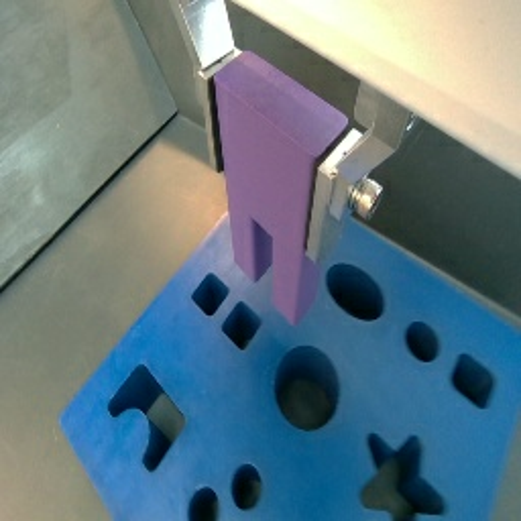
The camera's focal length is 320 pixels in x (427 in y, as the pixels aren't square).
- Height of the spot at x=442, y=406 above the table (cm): 5
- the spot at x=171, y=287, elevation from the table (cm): 5
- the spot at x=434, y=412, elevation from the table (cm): 5
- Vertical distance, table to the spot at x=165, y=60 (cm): 5
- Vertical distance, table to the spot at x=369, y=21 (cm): 22
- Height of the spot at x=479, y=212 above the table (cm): 5
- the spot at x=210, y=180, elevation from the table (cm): 0
